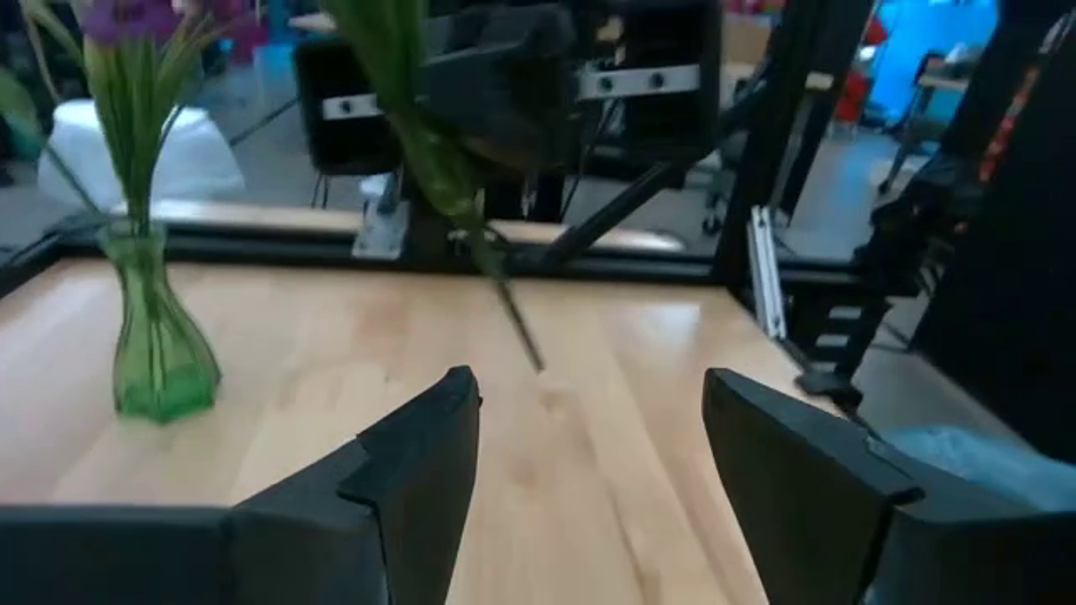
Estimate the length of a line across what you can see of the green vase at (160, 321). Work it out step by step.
True size ~ 13.1 cm
Edges: (152, 226), (169, 418)
Size in the image = sqrt((169 - 152)**2 + (418 - 226)**2) = 193 px
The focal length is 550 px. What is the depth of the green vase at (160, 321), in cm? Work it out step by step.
Depth = focal length * true size / size in the image = 550 * 13.1 / 193 = 37.3 cm
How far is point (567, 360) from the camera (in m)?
0.498
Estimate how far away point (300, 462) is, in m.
0.354
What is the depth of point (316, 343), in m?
0.472
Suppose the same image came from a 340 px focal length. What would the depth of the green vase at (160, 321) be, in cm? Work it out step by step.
Depth = focal length * true size / size in the image = 340 * 13.1 / 193 = 23.1 cm
